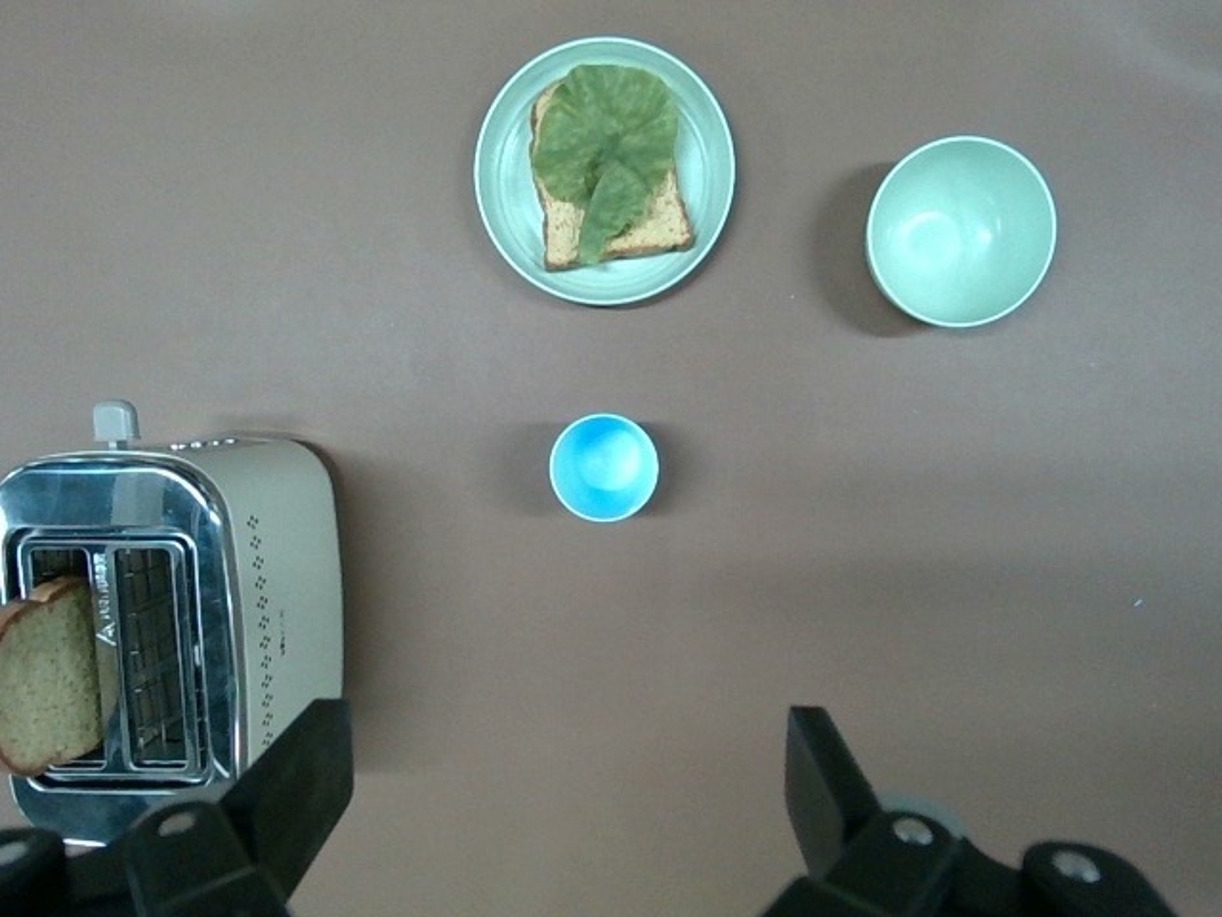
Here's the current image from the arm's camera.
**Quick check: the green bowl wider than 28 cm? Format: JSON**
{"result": false}

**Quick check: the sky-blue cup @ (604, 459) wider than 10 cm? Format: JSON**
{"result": false}

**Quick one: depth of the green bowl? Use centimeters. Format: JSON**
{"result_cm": 57.0}

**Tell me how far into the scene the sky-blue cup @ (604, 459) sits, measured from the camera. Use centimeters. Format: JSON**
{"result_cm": 59.8}

